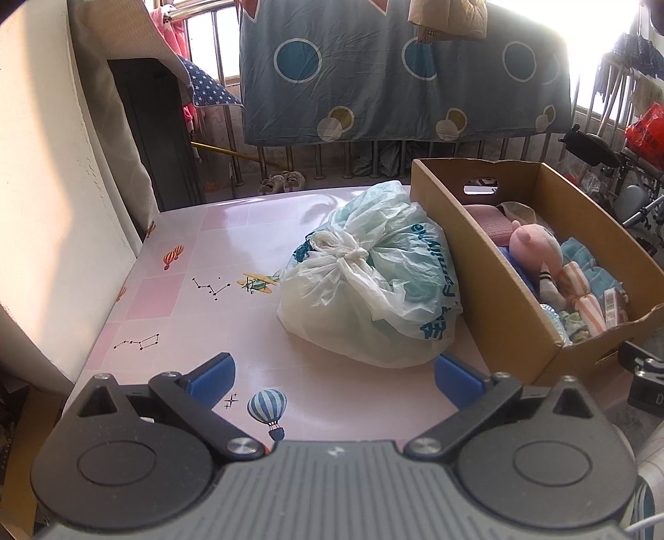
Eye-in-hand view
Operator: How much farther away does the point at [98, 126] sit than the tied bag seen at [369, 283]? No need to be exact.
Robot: 8 cm behind.
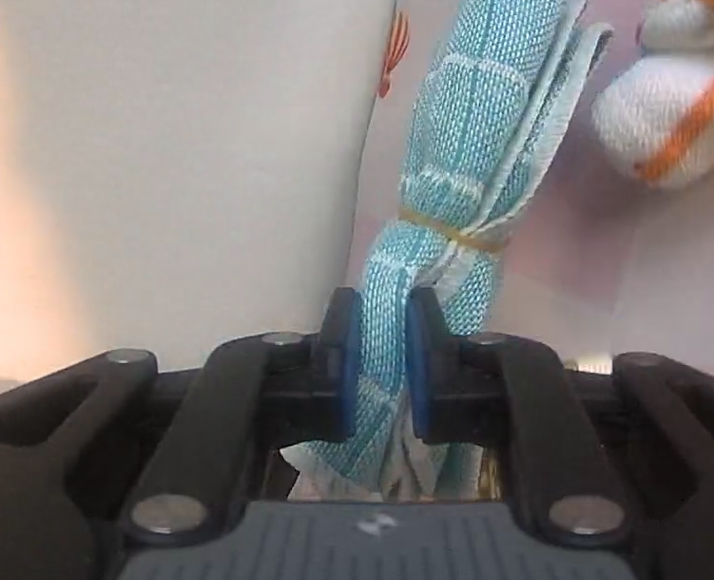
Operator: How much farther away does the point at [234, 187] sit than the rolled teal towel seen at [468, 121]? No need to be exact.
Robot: 14 cm behind.
